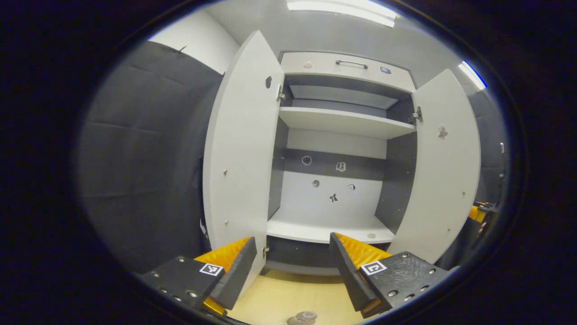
### Which lies at the greater depth: point (194,178) or point (374,226)?
point (194,178)

### Less than 0.3 m from the camera: is that where the cabinet near (342,148) is? (yes/no)
No.

### How far away does point (289,234) sit from the point where this was shot? (Unit: metres) Leave out the unit.
0.437

### How much distance lies between the cabinet near (342,148) and point (299,226), point to point? (Unit: metres) Leave out the unit.
0.421

### If I'm looking through this camera, how far away is point (343,187)? (Unit: metres) Leave out the unit.
0.636

